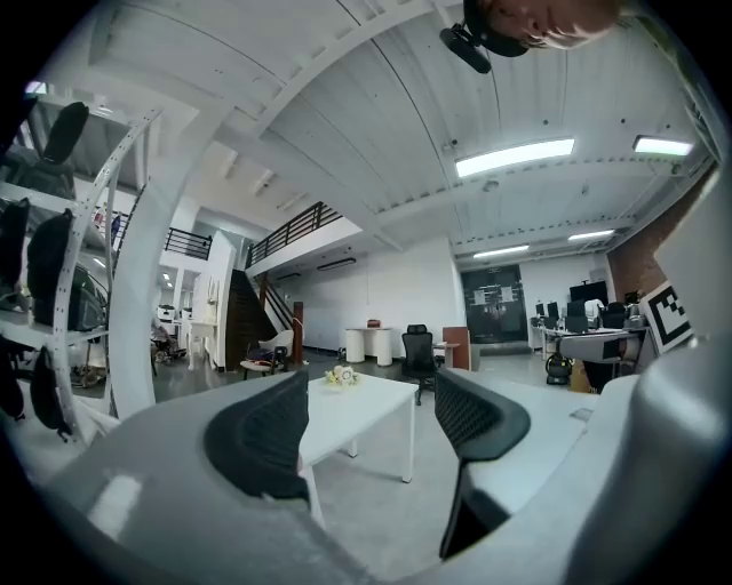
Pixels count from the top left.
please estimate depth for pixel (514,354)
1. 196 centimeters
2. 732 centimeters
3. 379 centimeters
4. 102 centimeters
3. 379 centimeters
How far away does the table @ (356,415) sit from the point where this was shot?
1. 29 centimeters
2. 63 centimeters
2. 63 centimeters
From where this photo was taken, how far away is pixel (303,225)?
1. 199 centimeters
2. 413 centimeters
2. 413 centimeters
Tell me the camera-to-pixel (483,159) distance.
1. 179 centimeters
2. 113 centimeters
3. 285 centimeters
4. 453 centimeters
2. 113 centimeters
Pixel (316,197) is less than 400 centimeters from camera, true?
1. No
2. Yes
2. Yes
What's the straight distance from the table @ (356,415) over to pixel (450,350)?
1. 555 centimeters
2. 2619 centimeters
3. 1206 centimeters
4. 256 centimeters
4. 256 centimeters
